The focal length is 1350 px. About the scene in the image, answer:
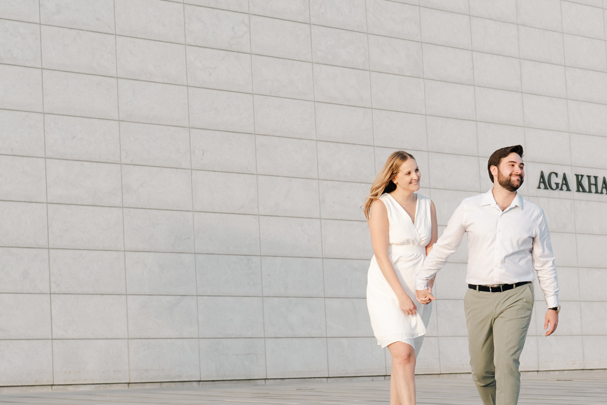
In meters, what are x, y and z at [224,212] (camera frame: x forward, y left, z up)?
(17.40, 1.01, -0.13)

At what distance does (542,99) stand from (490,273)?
527 inches

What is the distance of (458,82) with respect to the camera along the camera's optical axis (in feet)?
66.2

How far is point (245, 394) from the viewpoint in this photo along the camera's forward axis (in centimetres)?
1509

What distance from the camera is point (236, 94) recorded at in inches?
697

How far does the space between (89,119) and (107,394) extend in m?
3.42

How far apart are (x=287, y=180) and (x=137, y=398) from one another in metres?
4.79

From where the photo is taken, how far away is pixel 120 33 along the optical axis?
16751 millimetres

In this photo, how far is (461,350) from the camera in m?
19.8

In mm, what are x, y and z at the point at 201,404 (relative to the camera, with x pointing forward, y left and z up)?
(13189, 990, -1965)

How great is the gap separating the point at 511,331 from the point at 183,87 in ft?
32.0

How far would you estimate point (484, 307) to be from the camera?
831 cm

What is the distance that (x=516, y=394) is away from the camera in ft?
26.1

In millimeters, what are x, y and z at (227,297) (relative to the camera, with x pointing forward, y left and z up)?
(17259, 963, -1211)

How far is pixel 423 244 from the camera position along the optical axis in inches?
340

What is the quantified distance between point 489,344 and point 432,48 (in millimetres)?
12038

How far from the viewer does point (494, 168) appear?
332 inches
